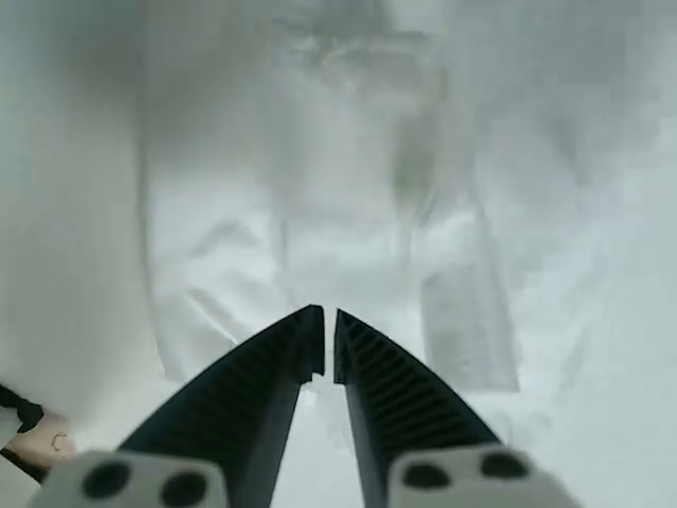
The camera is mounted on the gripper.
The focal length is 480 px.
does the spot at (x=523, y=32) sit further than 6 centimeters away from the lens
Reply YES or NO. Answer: YES
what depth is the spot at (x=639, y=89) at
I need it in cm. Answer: About 13.7 centimeters from the camera.
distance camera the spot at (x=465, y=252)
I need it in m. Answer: Depth: 0.164 meters.
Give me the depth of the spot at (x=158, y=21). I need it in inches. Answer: The spot at (x=158, y=21) sits about 5.3 inches away.
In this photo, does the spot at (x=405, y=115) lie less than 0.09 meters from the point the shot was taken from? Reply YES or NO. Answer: NO
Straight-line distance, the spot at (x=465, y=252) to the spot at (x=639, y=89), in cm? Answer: Close to 6.8 centimeters.
